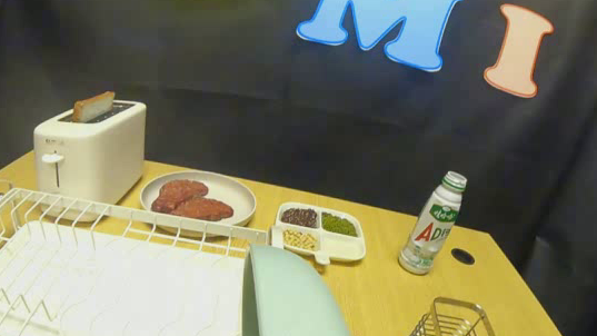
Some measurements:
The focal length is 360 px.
The distance between the lens and the small bottle at <434, 224> is 53 centimetres.
The photo places the divided snack tray at <320, 231> at a depth of 62 centimetres.
The additional distance from the camera to point <475, 240>, beyond point <229, 247>, is 26 centimetres.
In this image, the depth of the white toaster at <90, 151> is roughly 46 centimetres.
Looking at point <131, 145> and point <585, 129>, the camera sits closer to point <131, 145>.
Point <317, 244> is at a depth of 58 centimetres.
Of point <150, 60> and point <248, 209>, the more remote from the camera is point <150, 60>.
